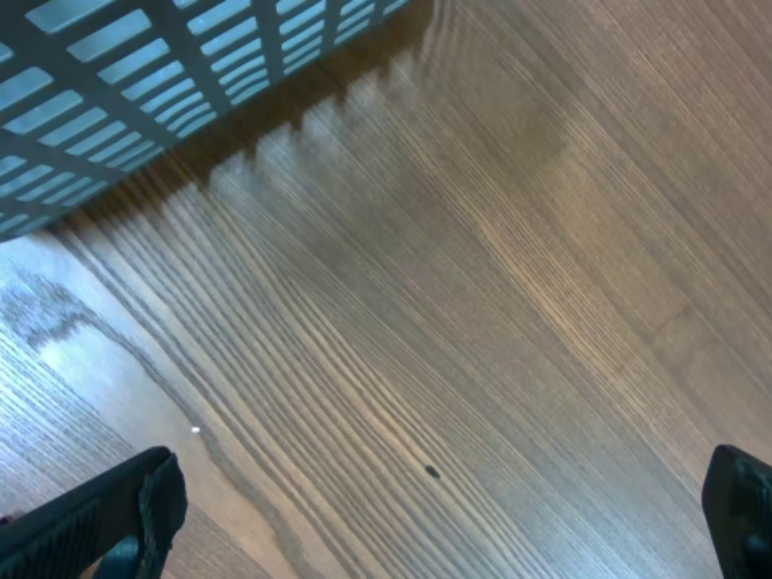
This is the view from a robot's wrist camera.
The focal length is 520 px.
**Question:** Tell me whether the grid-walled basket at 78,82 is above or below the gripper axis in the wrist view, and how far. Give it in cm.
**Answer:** 5.8 cm up

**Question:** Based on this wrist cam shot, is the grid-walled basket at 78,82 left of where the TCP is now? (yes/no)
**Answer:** yes

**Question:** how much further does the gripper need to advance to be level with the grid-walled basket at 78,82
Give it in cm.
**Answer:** about 12.3 cm

